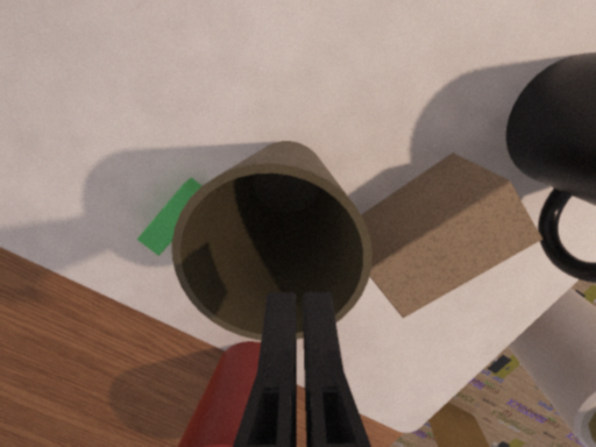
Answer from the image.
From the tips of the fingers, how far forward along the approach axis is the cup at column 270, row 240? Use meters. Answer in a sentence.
The fingertips would come level with the cup at column 270, row 240 after a forward move of 0.096 m.
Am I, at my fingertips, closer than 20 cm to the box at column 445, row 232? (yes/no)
yes
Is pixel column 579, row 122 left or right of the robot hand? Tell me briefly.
Measured against the claw, pixel column 579, row 122 lies right.
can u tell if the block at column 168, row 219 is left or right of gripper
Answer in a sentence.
The side of the gripper that the block at column 168, row 219 is on is the left.
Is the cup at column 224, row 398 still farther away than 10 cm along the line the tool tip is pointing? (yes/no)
no
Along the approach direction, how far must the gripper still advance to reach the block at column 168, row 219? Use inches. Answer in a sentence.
In the gripper's forward direction, the gap from the tips to the block at column 168, row 219 measures 4.8 in.
